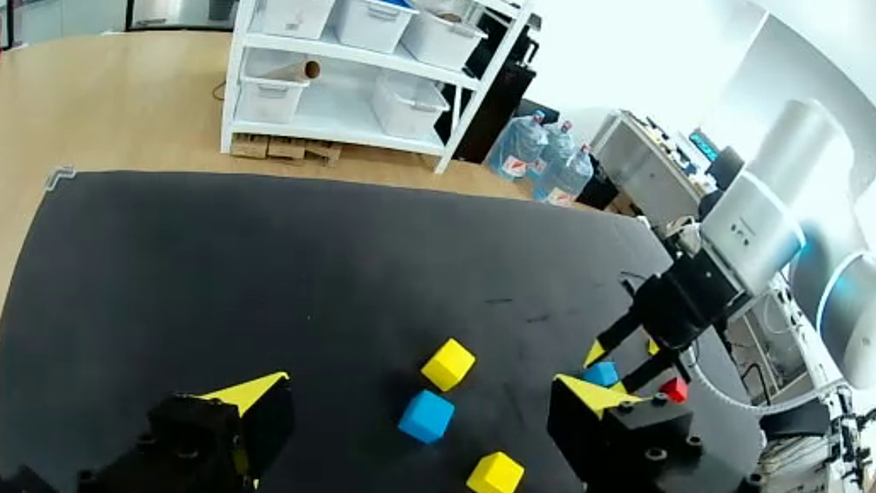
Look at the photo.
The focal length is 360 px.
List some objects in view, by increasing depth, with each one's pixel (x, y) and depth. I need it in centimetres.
1. blue cube: [427, 415]; 25.4 cm
2. yellow cube: [451, 362]; 29.5 cm
3. blue cube: [602, 374]; 35.3 cm
4. red cube: [676, 390]; 38.6 cm
5. white metal shelf: [327, 46]; 121.0 cm
6. white plastic bin: [262, 99]; 131.9 cm
7. white plastic bin: [431, 38]; 134.6 cm
8. white plastic bin: [405, 106]; 158.6 cm
9. white metal shelf: [325, 111]; 161.9 cm
10. large water bottle: [523, 141]; 204.7 cm
11. large water bottle: [560, 147]; 205.5 cm
12. large water bottle: [560, 184]; 207.7 cm

